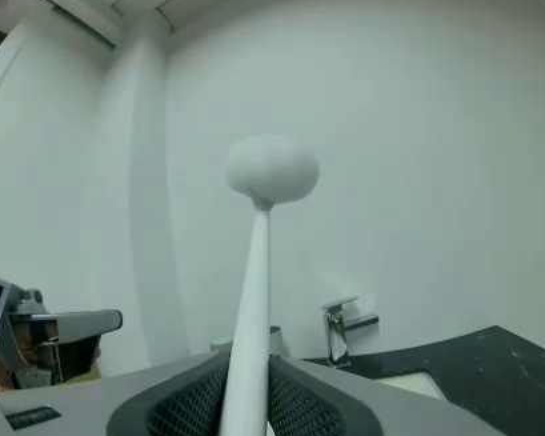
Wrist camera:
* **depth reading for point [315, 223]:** 696 mm
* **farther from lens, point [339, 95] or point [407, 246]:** Point [339, 95]
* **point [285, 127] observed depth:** 797 mm
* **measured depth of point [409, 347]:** 513 mm
